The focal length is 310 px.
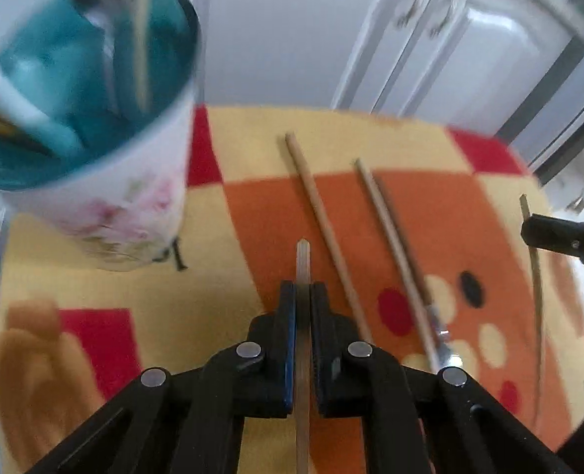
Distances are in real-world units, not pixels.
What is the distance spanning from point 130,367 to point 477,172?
369 mm

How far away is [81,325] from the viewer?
155 millimetres

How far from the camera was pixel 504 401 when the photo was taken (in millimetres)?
183

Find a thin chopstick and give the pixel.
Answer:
(303, 257)

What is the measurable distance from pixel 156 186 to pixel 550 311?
0.366 meters

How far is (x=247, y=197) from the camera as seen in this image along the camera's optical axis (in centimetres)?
22.1

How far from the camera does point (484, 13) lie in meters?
0.362

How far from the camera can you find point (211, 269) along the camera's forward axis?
19.2 centimetres

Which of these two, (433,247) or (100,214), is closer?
(100,214)

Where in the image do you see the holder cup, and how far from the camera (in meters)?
(106, 173), 0.090 meters

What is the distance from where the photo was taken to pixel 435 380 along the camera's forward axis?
0.232 feet

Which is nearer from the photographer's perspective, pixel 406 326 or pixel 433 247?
pixel 406 326

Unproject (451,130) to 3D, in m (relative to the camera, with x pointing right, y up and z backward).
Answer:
(0.191, 0.126, -0.317)

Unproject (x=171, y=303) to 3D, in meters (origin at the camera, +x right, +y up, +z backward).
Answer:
(-0.075, -0.042, -0.177)

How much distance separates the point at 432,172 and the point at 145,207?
10.13 inches

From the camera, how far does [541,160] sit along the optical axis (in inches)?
25.92

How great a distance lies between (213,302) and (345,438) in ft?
0.393

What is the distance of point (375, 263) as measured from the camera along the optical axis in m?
0.217

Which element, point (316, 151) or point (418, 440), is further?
point (316, 151)
